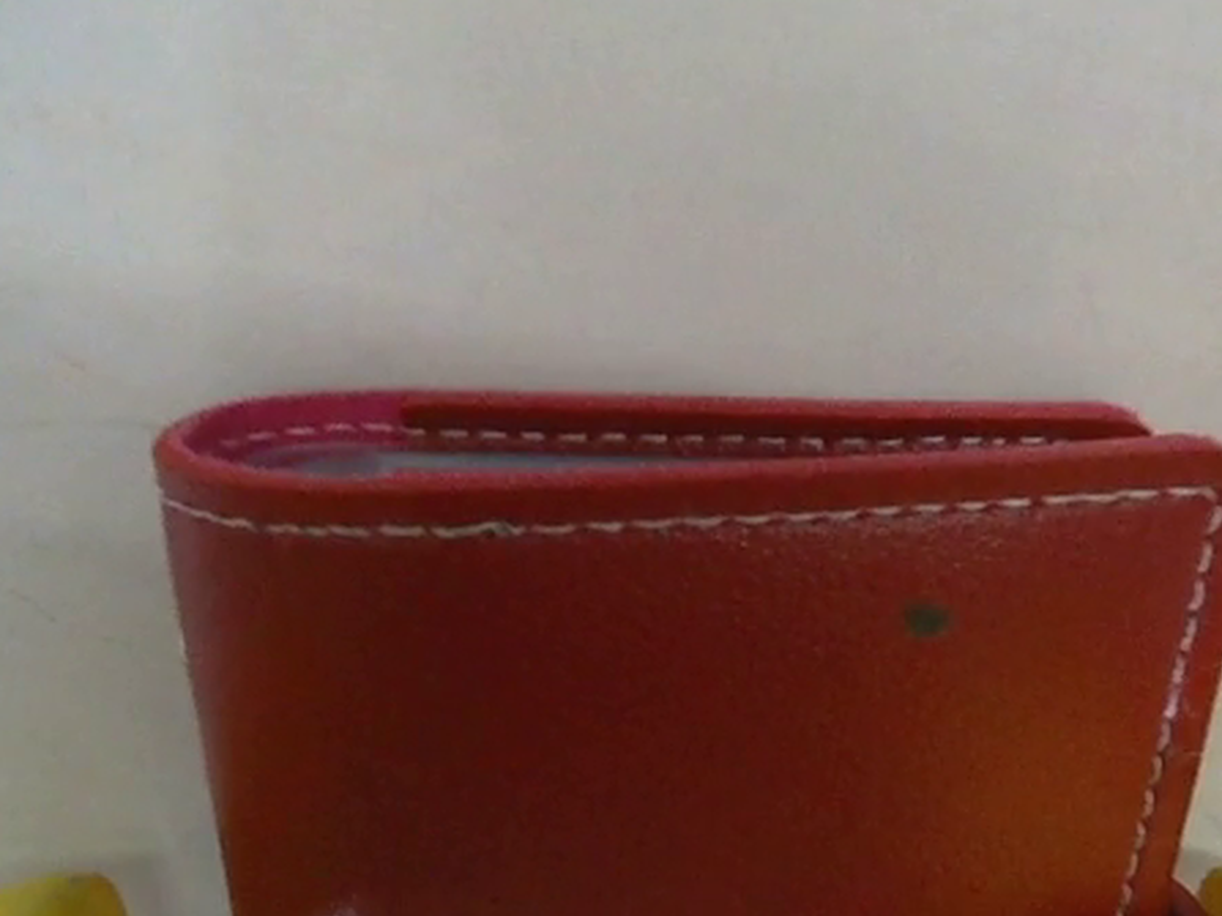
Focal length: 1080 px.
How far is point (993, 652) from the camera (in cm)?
7.1
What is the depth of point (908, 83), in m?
0.075
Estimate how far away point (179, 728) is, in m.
0.094
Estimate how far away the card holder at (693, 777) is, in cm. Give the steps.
True size: about 7.1 cm
Edges: (211, 787), (1193, 787)
Size in the image = 1193 - 211 = 982 px
Depth = focal length * true size / size in the image = 1080 * 7.1 / 982 = 7.8 cm
